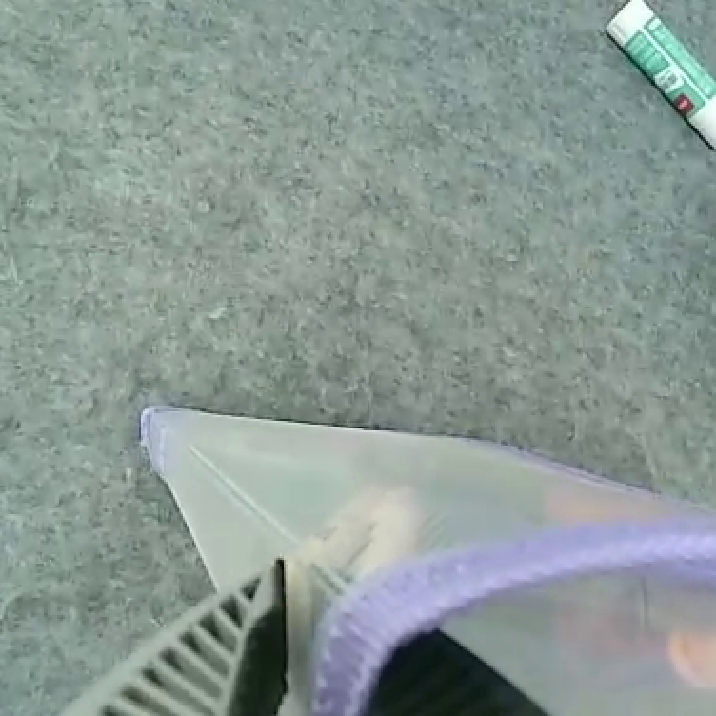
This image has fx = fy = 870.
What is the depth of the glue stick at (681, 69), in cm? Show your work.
Physical size ~ 1.9 cm
Edge pixels: (659, 90), (694, 58)
Apparent size = sqrt((694 - 659)**2 + (90 - 58)**2) = 47 px
Depth = focal length * physical size / apparent size = 870 * 1.9 / 47 = 35.2 cm
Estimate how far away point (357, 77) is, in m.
0.304
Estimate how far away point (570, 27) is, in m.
0.339
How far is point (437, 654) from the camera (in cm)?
11.7
